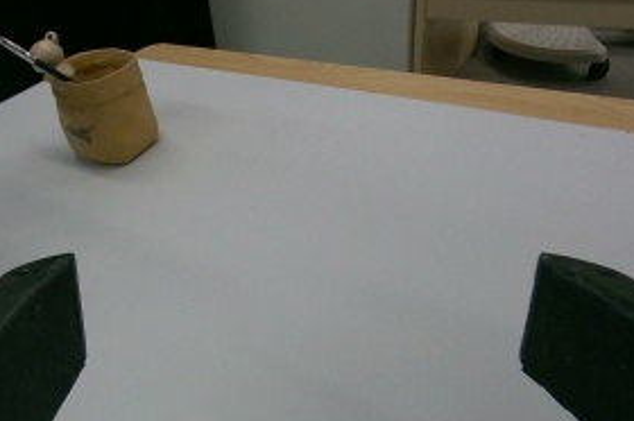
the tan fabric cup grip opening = 7.3 cm.
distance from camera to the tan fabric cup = 39.5 cm.
